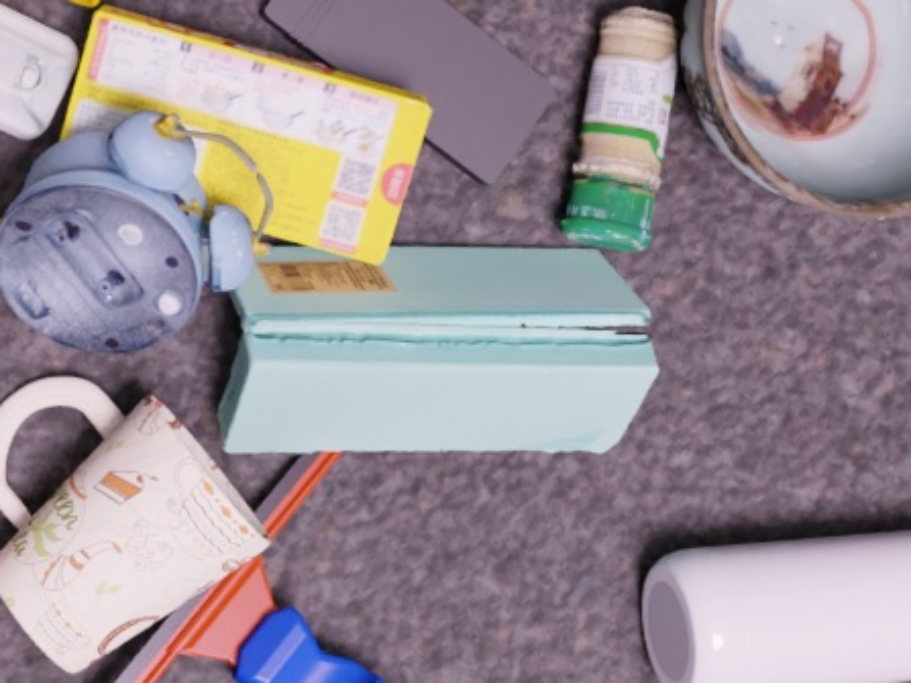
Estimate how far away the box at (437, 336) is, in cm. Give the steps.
Endpoints: (234, 353), (655, 350)
True span: about 18.7 cm
Apparent span = sqrt((655 - 234)^2 + (353 - 350)^2) = 421 px
Focal length: about 1870 px
Distance = focal length * true span / apparent span = 1870 * 18.7 / 421 = 83.1 cm
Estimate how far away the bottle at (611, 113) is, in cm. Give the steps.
Endpoints: (645, 7), (602, 248)
True span: about 11.4 cm
Apparent span = sqrt((645 - 602)^2 + (248 - 7)^2) = 245 px
Distance = focal length * true span / apparent span = 1870 * 11.4 / 245 = 87.0 cm
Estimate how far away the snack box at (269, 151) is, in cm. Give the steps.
Endpoints: (72, 86), (410, 186)
True span: about 15.4 cm
Apparent span = sqrt((410 - 72)^2 + (186 - 86)^2) = 352 px
Distance = focal length * true span / apparent span = 1870 * 15.4 / 352 = 81.8 cm
